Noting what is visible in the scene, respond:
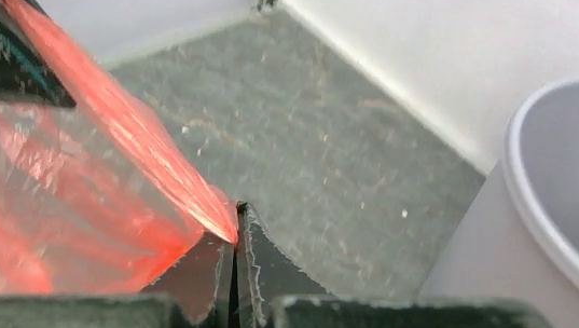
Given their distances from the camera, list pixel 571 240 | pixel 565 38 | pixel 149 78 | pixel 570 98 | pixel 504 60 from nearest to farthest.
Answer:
pixel 570 98 → pixel 571 240 → pixel 565 38 → pixel 504 60 → pixel 149 78

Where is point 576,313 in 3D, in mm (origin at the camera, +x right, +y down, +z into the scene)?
(174, 91, 303)

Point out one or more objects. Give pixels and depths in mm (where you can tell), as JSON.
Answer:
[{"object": "grey bin", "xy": [541, 223], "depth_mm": 299}, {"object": "red-pink film bag", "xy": [56, 202]}]

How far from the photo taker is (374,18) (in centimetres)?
77.3

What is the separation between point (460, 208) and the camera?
0.645 metres

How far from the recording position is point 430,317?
0.110 feet

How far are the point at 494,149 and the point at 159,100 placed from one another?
0.496 metres

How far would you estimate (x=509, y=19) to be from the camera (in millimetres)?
607

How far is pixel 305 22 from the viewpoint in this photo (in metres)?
0.879

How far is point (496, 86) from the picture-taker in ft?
2.153

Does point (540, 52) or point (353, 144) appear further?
point (353, 144)

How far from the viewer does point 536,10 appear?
1.894 feet

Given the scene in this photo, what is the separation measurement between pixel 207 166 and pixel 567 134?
0.408m

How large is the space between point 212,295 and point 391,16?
73.2cm

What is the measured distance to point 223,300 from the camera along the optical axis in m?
0.074

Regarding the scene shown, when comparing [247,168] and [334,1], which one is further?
[334,1]

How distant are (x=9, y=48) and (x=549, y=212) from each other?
0.496 m

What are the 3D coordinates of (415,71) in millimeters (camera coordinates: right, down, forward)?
(195, -145, 752)
